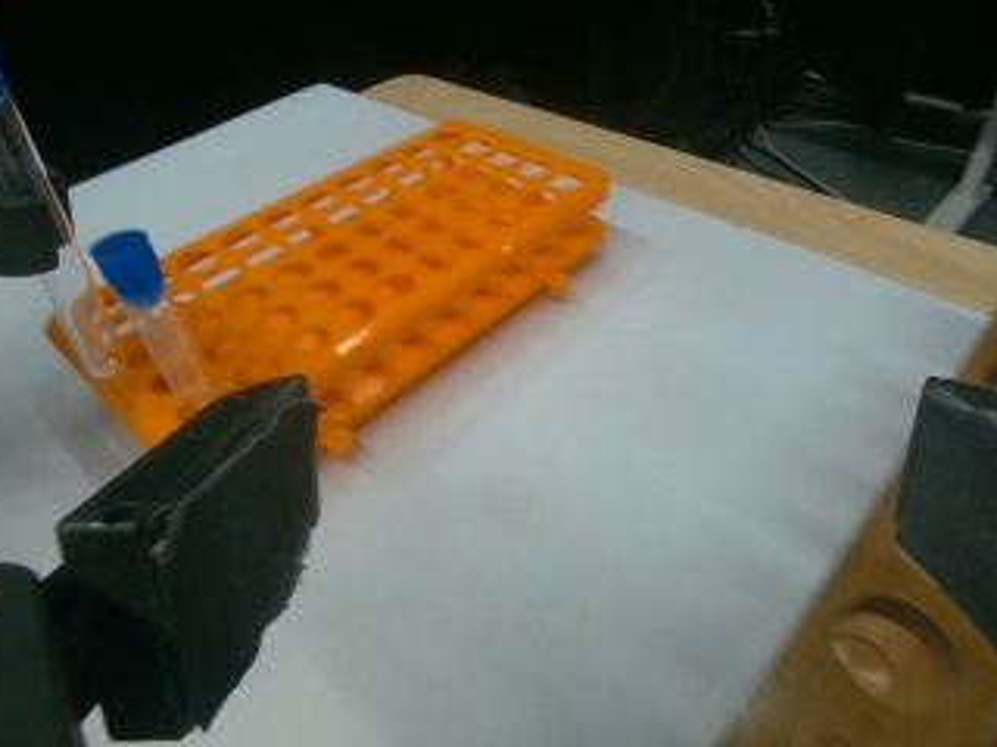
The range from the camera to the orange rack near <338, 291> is 29.1 centimetres.
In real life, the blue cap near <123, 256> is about 2.2 centimetres long.
